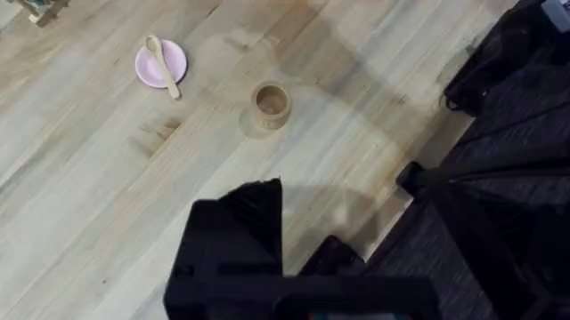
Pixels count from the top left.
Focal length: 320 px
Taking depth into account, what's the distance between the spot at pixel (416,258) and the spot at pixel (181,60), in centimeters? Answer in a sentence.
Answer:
A straight line from the spot at pixel (416,258) to the spot at pixel (181,60) would be 117.4 cm long.
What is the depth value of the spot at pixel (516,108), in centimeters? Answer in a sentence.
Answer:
The distance from the camera to the spot at pixel (516,108) is 138.8 cm.
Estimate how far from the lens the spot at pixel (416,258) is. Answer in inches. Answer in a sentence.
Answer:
The distance from the camera to the spot at pixel (416,258) is 50.8 in.
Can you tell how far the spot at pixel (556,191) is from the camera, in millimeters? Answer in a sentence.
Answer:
In camera coordinates, the spot at pixel (556,191) has a depth of 1344 mm.
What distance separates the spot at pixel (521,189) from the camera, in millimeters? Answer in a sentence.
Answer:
The spot at pixel (521,189) has a depth from the camera of 1340 mm.
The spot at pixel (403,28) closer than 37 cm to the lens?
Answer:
no
